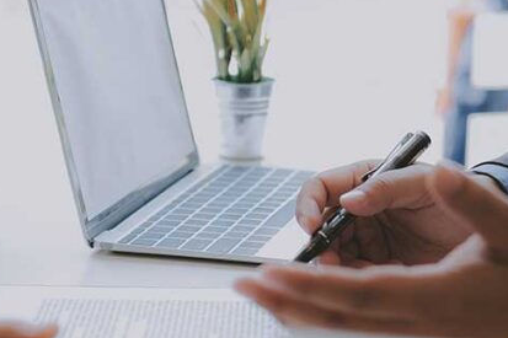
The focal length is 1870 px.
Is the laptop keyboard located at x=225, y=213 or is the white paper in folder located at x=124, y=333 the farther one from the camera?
the laptop keyboard
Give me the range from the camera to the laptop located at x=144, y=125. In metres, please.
1.574 metres
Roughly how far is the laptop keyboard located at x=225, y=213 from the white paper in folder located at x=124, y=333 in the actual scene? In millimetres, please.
334 millimetres
